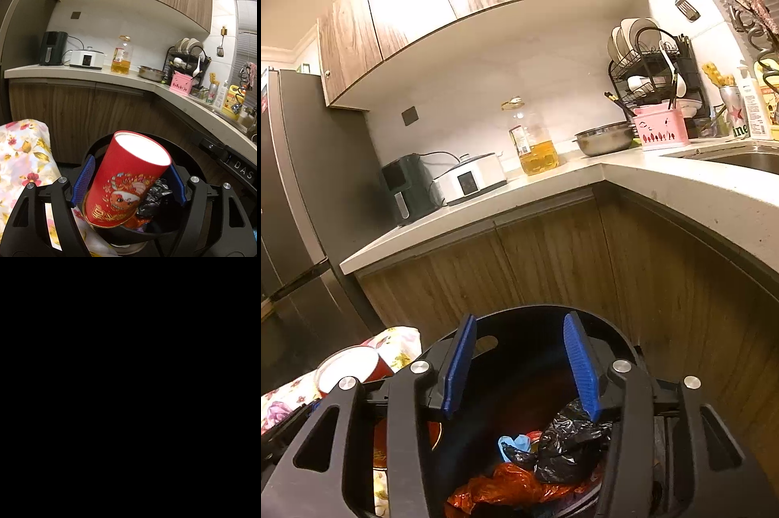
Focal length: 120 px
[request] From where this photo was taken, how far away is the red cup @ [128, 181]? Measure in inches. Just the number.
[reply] 3.4
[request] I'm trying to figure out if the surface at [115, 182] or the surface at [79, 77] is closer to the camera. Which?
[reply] surface at [115, 182]
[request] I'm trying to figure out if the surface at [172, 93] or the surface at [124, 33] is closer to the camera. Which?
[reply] surface at [172, 93]
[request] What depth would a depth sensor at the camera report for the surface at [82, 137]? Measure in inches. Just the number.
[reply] 30.3
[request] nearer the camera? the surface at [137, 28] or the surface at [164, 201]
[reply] surface at [164, 201]
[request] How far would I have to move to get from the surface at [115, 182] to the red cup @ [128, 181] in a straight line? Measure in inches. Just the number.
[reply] 0.4
